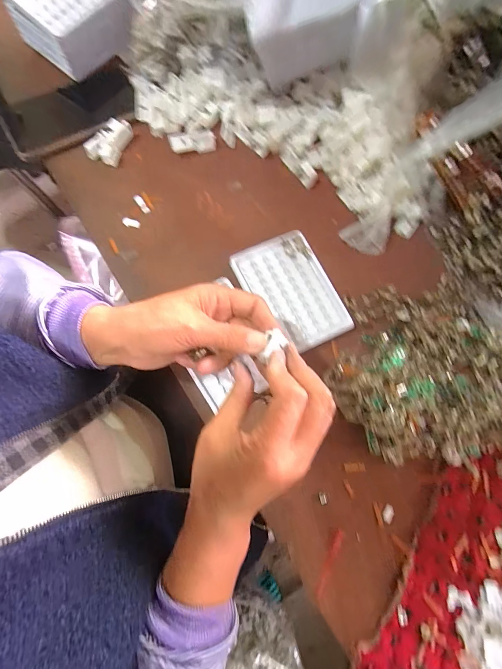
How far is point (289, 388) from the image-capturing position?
20.6 centimetres

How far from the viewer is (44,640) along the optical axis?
162mm

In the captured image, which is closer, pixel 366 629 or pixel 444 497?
pixel 366 629

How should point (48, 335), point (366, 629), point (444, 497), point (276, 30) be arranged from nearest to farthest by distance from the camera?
point (48, 335), point (366, 629), point (444, 497), point (276, 30)

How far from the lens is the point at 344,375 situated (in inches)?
13.47

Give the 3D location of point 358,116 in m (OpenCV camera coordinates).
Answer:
(0.130, -0.265, 0.391)

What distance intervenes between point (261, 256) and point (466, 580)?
402 mm

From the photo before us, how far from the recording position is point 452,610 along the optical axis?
0.30 meters

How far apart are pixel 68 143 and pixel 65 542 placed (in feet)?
1.43

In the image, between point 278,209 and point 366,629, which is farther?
point 278,209

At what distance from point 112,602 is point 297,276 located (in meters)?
0.33

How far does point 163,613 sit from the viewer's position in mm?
218

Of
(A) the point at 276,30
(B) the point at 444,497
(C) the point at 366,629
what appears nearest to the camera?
(C) the point at 366,629

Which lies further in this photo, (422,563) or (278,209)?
(278,209)

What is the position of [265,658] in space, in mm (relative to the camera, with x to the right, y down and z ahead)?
(30, 673, 613)

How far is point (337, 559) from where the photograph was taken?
1.000 feet

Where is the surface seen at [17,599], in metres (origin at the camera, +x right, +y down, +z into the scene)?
(-0.129, 0.147, 0.162)

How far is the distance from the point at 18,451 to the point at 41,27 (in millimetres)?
472

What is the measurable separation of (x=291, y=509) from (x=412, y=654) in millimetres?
166

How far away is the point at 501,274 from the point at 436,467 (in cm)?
23.0

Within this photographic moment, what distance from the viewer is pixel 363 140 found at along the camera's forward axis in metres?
0.39

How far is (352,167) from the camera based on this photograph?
1.318 feet

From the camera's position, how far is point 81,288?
0.28 meters
